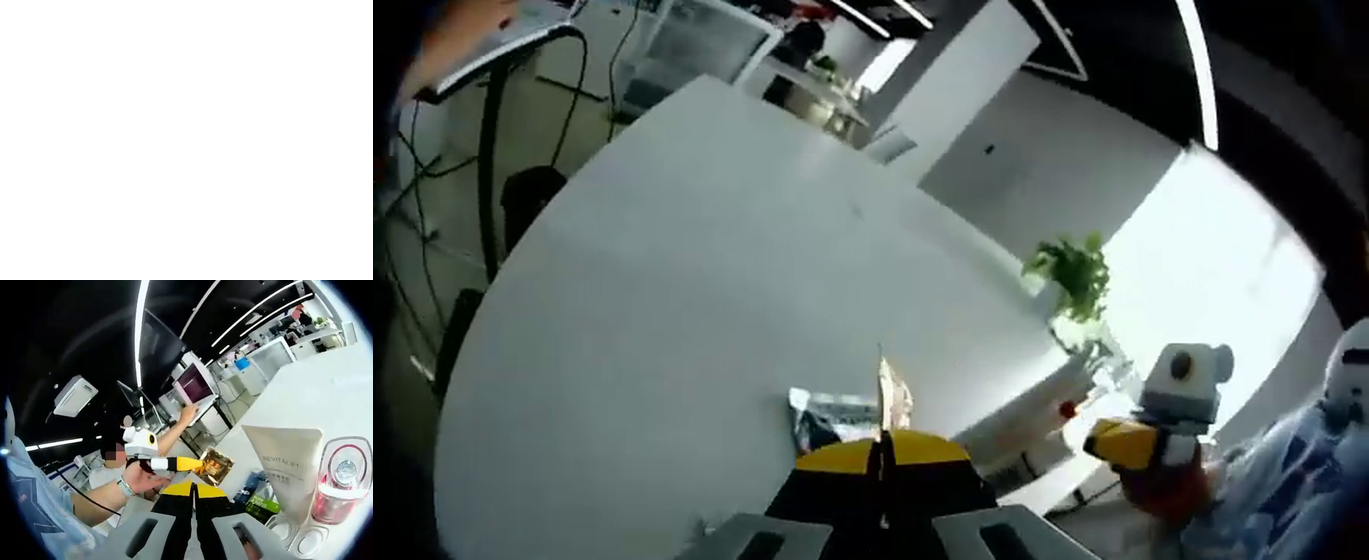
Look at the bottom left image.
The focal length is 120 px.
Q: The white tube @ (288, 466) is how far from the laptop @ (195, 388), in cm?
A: distance from the laptop @ (195, 388) to the white tube @ (288, 466) is roughly 74.9 cm
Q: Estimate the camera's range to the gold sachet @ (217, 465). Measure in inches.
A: The estimated depth of the gold sachet @ (217, 465) from the camera is 8.3 in.
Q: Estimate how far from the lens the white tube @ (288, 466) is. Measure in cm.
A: From where the picture was taken, the white tube @ (288, 466) is about 6.0 cm away.
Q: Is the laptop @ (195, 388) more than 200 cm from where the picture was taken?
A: no
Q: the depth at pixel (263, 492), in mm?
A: Pixel (263, 492) appears at a camera distance of 189 mm.
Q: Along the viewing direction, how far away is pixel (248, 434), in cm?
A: From where the picture was taken, pixel (248, 434) is about 8.6 cm away.
